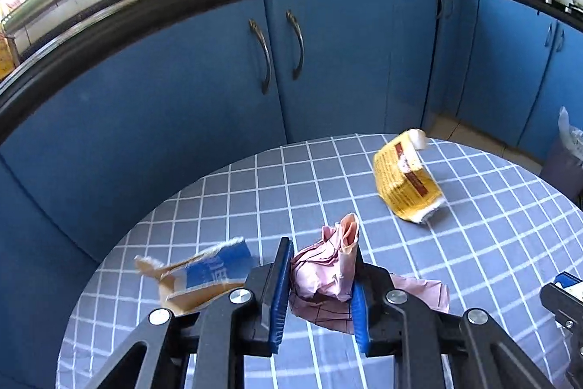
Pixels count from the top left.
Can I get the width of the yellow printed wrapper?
4.6 centimeters
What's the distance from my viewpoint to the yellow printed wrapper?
Approximately 20.0 centimeters.
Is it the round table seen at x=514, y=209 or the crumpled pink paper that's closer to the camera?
the crumpled pink paper
